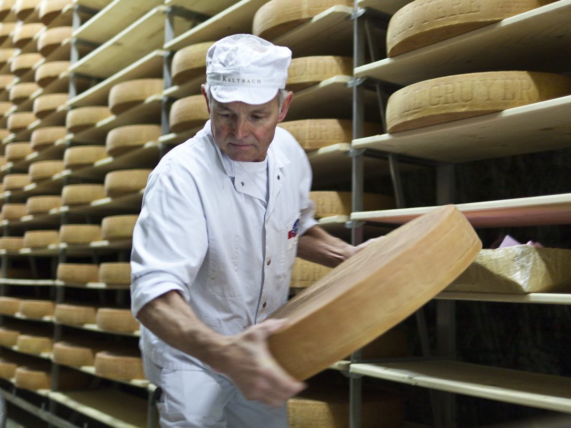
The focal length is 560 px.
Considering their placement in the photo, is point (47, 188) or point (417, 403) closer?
point (417, 403)

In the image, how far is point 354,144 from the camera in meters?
2.09

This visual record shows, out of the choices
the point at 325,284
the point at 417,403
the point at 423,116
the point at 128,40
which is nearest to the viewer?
the point at 325,284

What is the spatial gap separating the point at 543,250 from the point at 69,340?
351cm

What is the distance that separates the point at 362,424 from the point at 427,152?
106cm

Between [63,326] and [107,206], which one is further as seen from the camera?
[63,326]

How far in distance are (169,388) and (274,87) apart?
2.47ft

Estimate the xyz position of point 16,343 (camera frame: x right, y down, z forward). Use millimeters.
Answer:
(-2232, 1075, 4656)

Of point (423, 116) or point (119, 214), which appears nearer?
point (423, 116)

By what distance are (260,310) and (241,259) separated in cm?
15

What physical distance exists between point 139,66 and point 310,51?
4.66 ft

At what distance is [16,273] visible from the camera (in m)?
5.42

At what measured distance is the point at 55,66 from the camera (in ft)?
15.0

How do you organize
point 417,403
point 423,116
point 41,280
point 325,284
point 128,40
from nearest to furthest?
point 325,284 < point 423,116 < point 417,403 < point 128,40 < point 41,280

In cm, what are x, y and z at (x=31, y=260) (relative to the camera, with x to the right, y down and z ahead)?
(-244, 45, 539)

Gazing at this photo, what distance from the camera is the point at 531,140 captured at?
1912 mm

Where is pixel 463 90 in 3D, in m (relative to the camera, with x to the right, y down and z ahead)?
(0.52, -0.36, 1.62)

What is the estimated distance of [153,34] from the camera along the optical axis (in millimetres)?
3706

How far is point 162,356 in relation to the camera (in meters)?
1.36

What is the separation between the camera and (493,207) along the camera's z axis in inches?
63.0

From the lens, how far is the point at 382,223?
228cm

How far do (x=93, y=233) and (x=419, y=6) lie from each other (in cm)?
287

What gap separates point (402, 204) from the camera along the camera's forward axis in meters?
2.15
